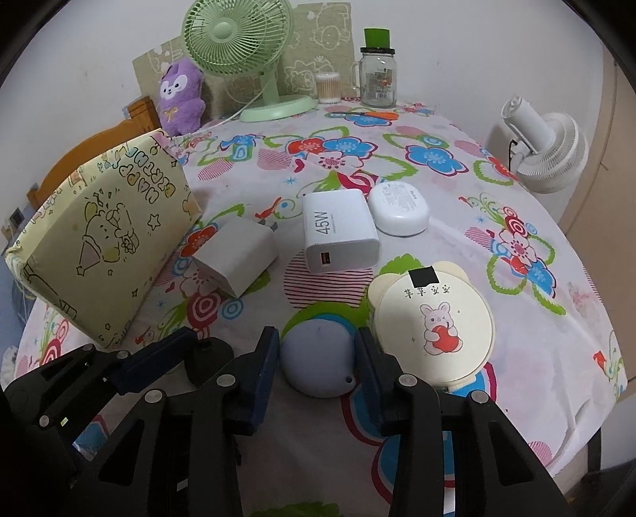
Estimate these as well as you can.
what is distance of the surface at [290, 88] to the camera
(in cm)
That's 50 cm.
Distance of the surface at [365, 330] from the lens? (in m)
I'd estimate 0.11 m.
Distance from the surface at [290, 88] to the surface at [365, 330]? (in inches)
Around 25 in, point to point.
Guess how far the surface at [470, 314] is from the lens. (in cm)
That's 12 cm.
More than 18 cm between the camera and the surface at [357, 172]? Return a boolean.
true
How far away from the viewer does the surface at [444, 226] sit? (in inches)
Somewhere near 7 in.
